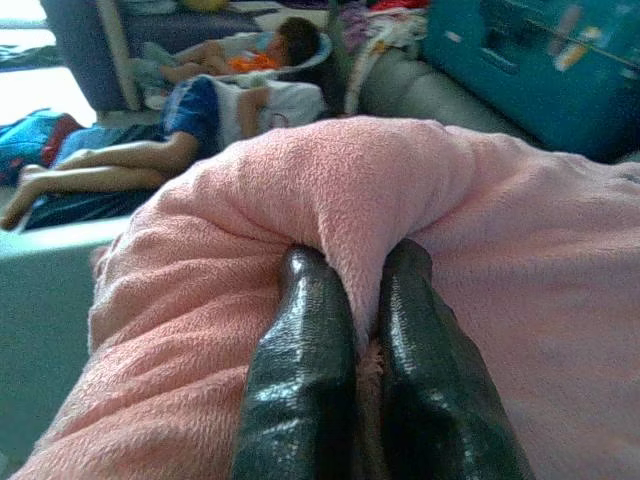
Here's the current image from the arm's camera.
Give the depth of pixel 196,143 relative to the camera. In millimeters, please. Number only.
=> 921
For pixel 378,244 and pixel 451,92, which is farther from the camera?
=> pixel 451,92
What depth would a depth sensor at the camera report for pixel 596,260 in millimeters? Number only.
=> 105
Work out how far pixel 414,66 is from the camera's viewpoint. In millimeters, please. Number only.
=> 1058
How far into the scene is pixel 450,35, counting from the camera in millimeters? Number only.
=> 942
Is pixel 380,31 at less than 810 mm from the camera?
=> Nope.
